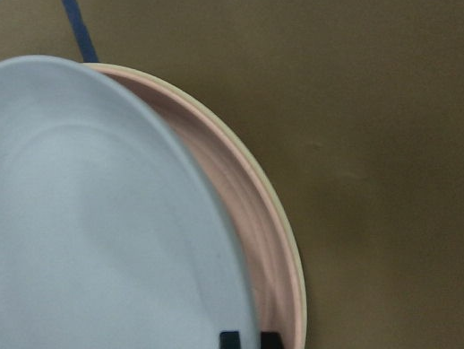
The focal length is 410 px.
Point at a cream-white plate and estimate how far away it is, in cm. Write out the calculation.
Pixel: (288, 241)
Edges: (144, 72), (306, 316)
Span in pixels = √((306 - 144)² + (316 - 72)²) = 293 px
Actual span ≈ 14.2 cm
Depth = focal length × actual span / span in pixels = 410 × 14.2 / 293 = 19.9 cm
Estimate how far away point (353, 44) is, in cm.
18.8
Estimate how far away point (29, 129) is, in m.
0.216
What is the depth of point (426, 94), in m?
0.179
